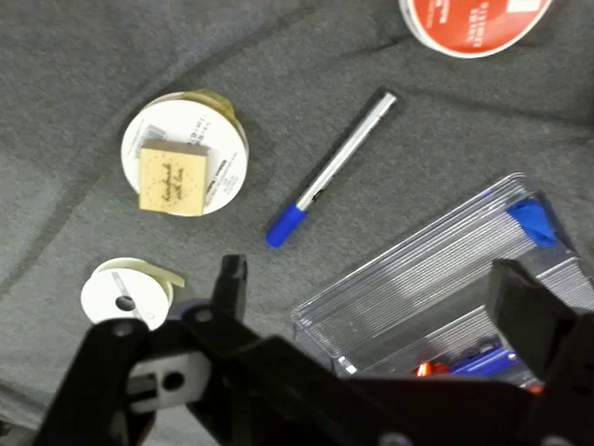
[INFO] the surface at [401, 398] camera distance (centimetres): 9.0
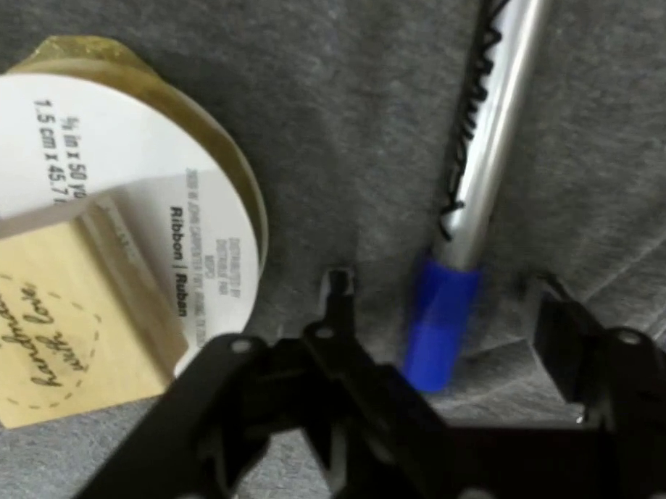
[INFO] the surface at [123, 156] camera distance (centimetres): 13.5
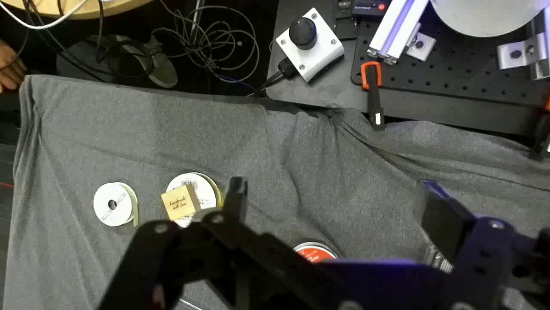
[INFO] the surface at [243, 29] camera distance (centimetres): 129.9
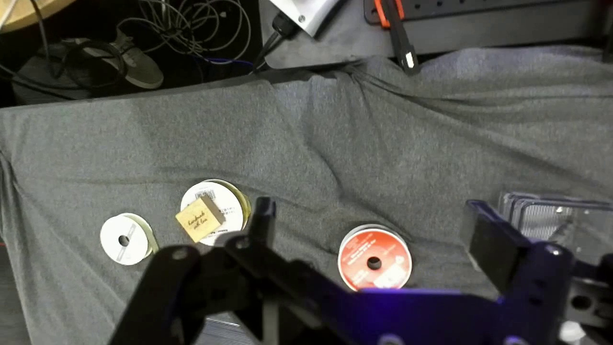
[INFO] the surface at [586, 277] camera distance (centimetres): 11.1
